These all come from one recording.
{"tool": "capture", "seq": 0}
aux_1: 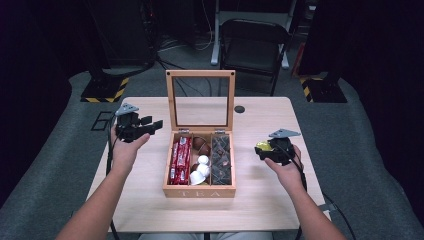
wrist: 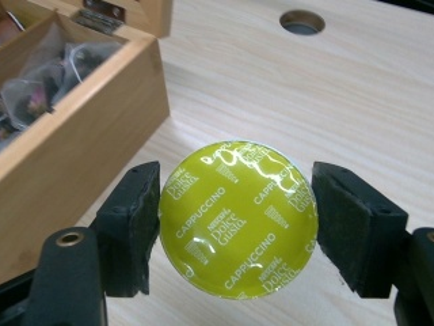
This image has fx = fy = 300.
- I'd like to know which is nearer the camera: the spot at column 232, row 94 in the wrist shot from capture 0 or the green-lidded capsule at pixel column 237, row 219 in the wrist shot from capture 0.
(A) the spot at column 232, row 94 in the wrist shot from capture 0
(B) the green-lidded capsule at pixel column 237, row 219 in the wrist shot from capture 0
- (B) the green-lidded capsule at pixel column 237, row 219 in the wrist shot from capture 0
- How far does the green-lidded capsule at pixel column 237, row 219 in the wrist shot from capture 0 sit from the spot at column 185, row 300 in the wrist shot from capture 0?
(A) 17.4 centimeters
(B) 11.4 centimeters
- (B) 11.4 centimeters
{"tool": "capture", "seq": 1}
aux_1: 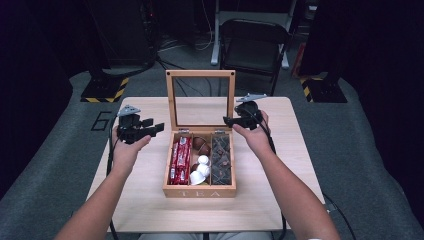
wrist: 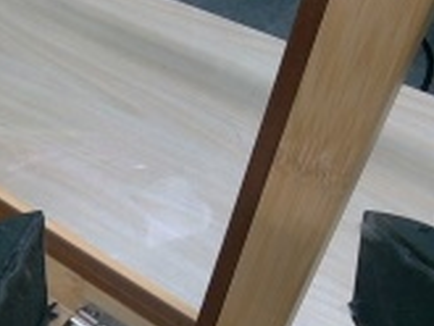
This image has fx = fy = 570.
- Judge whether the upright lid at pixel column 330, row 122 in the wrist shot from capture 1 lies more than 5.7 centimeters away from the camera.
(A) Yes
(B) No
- (A) Yes
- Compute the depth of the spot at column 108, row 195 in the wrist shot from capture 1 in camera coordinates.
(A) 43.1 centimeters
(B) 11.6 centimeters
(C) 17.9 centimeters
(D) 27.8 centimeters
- (C) 17.9 centimeters
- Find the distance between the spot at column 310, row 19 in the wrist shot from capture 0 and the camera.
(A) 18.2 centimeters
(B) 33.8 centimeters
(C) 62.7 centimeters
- (B) 33.8 centimeters
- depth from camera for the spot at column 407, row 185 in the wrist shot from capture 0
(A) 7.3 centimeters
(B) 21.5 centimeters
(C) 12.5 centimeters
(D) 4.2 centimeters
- (B) 21.5 centimeters
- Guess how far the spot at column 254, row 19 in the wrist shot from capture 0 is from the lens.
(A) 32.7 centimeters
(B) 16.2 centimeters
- (A) 32.7 centimeters
